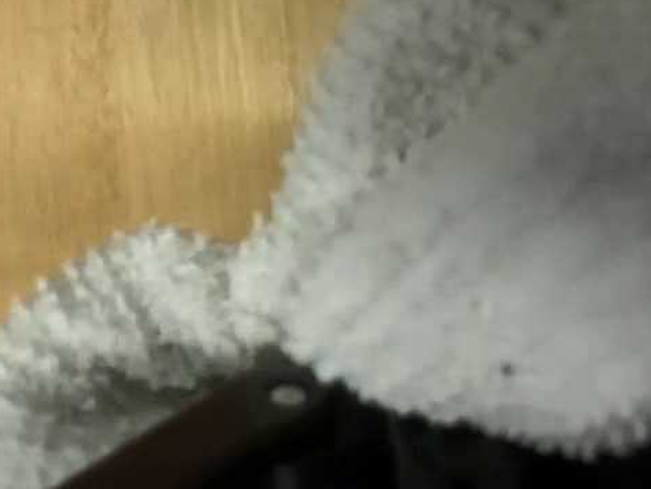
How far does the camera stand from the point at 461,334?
12.0cm

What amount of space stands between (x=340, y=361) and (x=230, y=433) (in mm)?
19

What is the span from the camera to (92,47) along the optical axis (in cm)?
28.6

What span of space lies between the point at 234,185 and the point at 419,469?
0.645 ft

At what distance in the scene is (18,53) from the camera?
0.949 feet

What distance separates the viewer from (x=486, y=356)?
118 millimetres

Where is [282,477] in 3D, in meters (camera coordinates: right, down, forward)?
(-0.005, 0.025, 0.111)

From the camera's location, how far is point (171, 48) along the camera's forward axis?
0.283 metres

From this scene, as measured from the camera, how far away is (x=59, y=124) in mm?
292

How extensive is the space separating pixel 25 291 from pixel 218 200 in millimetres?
68

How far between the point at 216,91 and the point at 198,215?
3.7 cm

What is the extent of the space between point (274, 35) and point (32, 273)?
4.11 inches

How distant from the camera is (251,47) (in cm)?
27.9

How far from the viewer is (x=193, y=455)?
0.342ft

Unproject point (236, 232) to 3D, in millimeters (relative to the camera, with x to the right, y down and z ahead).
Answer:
(-26, -4, 292)

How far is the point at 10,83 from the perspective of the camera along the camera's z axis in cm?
29.1

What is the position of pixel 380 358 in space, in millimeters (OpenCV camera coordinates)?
(6, 13, 120)
